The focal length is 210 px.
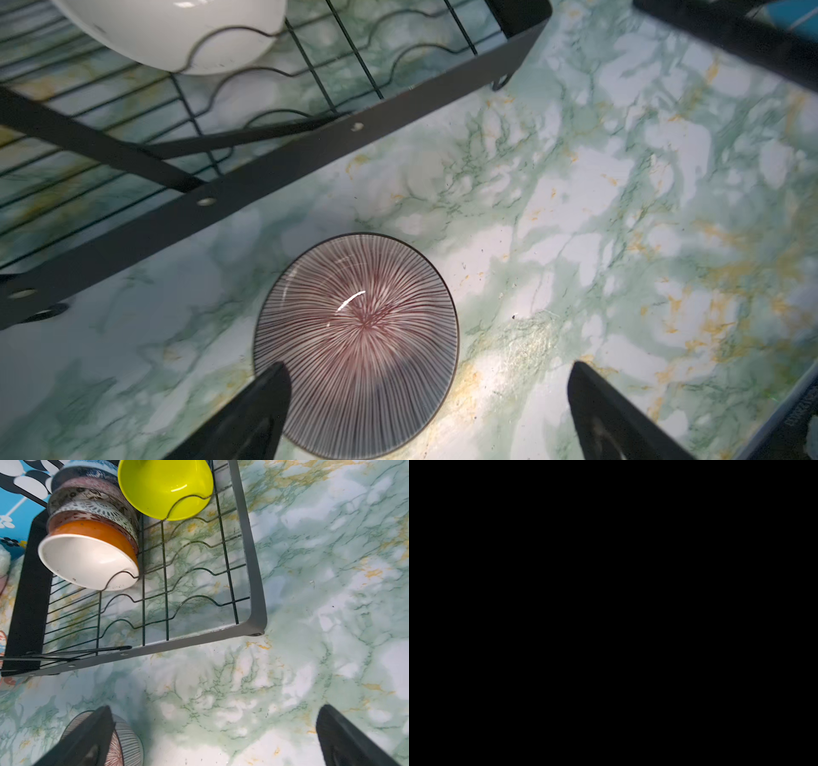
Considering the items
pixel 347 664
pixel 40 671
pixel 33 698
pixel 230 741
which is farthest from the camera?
pixel 33 698

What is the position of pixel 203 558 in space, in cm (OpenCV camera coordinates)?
(0.0, -7.0, 28.3)

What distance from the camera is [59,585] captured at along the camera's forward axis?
435 millimetres

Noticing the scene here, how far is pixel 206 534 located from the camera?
0.942ft

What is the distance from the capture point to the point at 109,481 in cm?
26.8

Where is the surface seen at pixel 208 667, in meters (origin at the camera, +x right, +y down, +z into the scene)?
(0.006, 0.059, 0.253)

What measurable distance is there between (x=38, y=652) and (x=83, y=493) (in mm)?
284

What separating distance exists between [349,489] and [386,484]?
0.107ft

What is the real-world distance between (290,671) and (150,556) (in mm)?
247

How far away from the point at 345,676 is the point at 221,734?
0.13 metres

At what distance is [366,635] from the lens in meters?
0.19

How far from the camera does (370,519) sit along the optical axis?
204 mm

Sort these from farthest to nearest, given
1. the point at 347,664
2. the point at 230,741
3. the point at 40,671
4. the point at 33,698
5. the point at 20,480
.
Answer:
the point at 20,480 > the point at 33,698 > the point at 40,671 > the point at 230,741 > the point at 347,664

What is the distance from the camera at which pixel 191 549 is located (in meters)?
0.29

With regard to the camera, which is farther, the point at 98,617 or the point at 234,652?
the point at 98,617

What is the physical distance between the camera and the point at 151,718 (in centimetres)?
27.5

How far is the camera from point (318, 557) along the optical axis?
0.22m

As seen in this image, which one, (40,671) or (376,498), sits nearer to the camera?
(376,498)

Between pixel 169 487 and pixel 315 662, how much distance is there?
0.28 metres

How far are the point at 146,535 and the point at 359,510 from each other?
0.943 ft

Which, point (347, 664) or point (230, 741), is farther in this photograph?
point (230, 741)

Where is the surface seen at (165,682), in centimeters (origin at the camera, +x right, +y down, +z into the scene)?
(-4.8, 8.2, 27.6)

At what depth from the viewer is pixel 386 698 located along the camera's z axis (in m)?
0.18
